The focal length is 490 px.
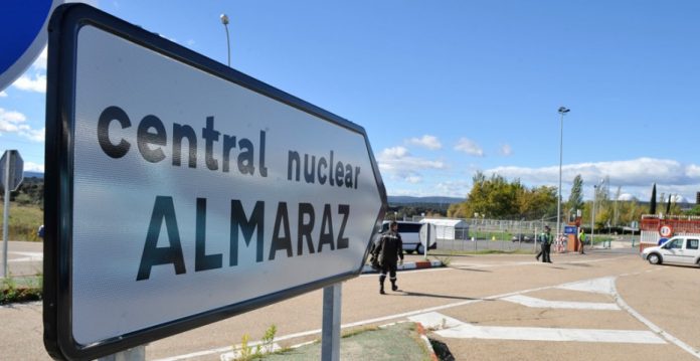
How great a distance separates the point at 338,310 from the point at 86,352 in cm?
154

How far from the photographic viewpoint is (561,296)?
453 inches

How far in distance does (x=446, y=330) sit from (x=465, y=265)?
11303 millimetres

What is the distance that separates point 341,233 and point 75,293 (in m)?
1.40

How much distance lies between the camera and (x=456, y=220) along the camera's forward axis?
4866 cm

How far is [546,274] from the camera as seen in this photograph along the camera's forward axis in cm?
1659

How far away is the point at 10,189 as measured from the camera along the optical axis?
981 centimetres

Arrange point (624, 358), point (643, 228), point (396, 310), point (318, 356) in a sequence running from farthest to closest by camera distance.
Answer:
1. point (643, 228)
2. point (396, 310)
3. point (624, 358)
4. point (318, 356)

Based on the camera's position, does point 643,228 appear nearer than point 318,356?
No

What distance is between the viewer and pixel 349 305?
959 centimetres

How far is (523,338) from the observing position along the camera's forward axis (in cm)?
728

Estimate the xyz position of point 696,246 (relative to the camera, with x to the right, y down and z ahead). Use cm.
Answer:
(1648, 316, 2342)

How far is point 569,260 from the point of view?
2431 cm

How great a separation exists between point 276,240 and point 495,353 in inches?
219

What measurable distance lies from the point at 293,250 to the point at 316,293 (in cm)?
908

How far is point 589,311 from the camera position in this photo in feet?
31.7

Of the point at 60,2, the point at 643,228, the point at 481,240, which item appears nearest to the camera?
the point at 60,2

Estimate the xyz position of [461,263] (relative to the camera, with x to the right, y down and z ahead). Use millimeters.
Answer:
(4417, 3318, 19578)

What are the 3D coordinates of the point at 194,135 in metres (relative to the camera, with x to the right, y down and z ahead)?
(-0.42, -0.12, 1.34)

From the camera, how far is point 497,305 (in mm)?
9953

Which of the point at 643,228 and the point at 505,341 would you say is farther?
the point at 643,228

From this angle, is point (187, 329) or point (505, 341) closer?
point (187, 329)

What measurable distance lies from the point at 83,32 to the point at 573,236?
37865mm
